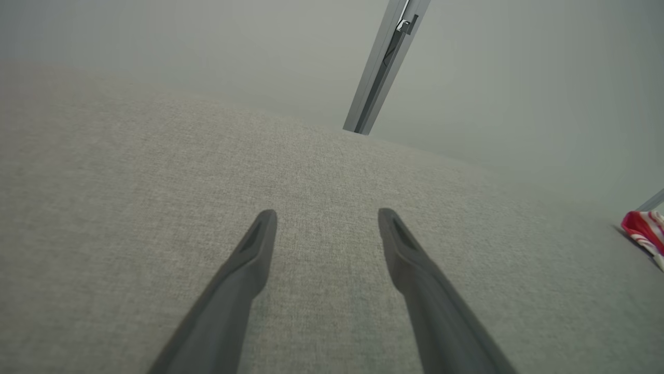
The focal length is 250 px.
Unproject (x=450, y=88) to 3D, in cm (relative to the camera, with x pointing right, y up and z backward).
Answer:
(26.2, 24.7, -56.5)

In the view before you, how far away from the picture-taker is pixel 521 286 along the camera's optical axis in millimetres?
171

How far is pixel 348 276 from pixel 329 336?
1.30 inches

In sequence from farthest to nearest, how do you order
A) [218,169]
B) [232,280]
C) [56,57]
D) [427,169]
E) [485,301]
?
[56,57] → [427,169] → [218,169] → [485,301] → [232,280]

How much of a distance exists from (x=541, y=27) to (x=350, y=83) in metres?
0.396

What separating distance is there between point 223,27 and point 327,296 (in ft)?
1.760

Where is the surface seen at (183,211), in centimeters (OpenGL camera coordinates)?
(-8.0, -0.7, -13.7)

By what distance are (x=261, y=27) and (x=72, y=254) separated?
49.9 cm

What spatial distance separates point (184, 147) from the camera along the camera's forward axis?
18.1 centimetres

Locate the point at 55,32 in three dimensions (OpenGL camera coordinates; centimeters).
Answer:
(-52.2, 31.4, -44.1)

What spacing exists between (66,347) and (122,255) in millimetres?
38

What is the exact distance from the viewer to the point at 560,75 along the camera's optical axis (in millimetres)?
548

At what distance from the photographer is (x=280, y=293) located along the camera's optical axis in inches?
4.63

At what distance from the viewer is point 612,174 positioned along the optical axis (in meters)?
0.728

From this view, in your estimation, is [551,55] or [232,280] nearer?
[232,280]

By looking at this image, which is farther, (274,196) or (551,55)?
(551,55)

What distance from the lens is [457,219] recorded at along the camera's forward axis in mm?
212

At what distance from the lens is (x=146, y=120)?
194 mm

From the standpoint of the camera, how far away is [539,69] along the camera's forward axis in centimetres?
54.1

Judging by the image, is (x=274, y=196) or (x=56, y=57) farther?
(x=56, y=57)

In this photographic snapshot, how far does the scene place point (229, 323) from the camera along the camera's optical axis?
0.061 metres

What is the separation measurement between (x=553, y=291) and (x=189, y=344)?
23.0cm

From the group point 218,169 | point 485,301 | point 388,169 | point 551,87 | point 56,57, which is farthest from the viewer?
point 551,87
